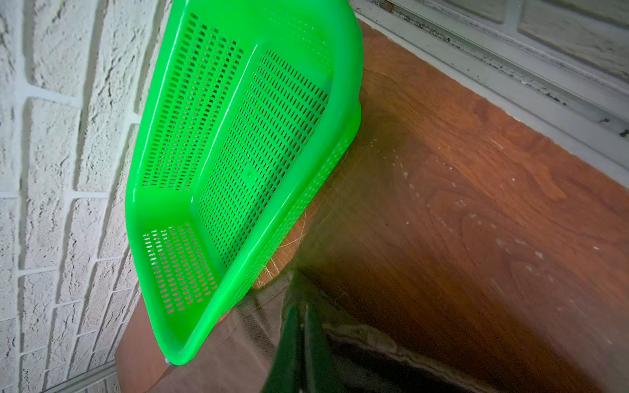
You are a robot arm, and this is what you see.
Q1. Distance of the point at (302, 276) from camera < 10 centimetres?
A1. nope

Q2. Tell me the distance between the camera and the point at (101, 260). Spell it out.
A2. forty-five centimetres

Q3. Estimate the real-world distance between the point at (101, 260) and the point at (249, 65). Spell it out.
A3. forty-seven centimetres

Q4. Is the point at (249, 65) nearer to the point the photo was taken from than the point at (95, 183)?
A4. yep

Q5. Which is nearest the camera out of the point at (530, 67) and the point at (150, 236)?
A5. the point at (530, 67)

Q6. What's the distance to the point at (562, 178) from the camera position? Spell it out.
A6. thirteen centimetres

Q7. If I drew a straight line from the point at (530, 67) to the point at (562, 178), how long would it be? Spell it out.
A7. ten centimetres

